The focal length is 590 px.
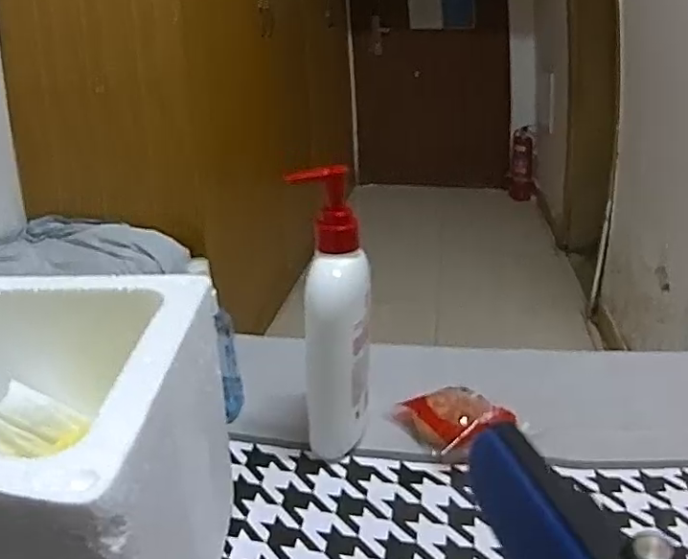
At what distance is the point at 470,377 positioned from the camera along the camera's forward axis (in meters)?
0.50

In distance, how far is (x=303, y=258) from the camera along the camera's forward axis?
262.4 cm

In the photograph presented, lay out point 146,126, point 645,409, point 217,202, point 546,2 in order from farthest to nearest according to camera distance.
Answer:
point 546,2 → point 217,202 → point 146,126 → point 645,409

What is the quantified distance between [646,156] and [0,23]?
1.94 metres

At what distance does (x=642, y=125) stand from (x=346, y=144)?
2193 millimetres

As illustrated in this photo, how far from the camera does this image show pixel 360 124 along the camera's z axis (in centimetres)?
383.8

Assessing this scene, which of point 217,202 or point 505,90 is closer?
point 217,202

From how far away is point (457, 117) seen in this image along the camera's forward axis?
146.22 inches

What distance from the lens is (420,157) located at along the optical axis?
12.698ft

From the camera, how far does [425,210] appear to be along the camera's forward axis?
3438 millimetres

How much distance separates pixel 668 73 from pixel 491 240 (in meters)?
1.66

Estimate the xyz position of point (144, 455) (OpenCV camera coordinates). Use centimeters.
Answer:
(-6.6, 6.1, 18.6)

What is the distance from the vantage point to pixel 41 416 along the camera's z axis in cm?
27.5

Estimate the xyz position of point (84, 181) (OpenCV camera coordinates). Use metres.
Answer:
(-0.713, -0.272, 1.501)

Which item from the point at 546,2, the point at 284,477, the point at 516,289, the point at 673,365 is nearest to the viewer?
the point at 284,477

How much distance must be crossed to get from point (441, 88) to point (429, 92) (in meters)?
0.08

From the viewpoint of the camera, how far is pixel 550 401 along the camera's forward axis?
458 millimetres

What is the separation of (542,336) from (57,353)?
1.99 metres

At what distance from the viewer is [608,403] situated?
45.1cm

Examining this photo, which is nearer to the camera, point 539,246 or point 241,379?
point 241,379

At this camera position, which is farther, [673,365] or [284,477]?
[673,365]

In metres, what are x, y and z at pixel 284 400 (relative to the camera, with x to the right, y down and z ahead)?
(-0.047, 0.099, 0.472)

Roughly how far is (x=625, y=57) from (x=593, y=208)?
3.368 ft
